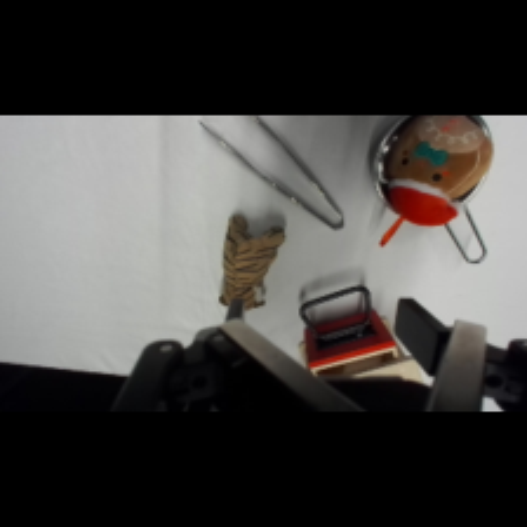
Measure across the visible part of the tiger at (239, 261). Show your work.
Physical size ≈ 6.1 cm
Endpoints: (223, 257), (266, 269)
Size in the image = √((266 − 223)² + (269 − 257)²) = 45 px
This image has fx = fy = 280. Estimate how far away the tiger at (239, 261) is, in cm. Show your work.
Depth = focal length × physical size ÷ size in the image = 280 × 6.1 ÷ 45 = 38.0 cm
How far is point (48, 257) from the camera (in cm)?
46.1
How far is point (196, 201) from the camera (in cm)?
42.0
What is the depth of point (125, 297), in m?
0.48
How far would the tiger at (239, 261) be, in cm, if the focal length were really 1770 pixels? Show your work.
Depth = focal length × physical size ÷ size in the image = 1770 × 6.1 ÷ 45 = 239.9 cm
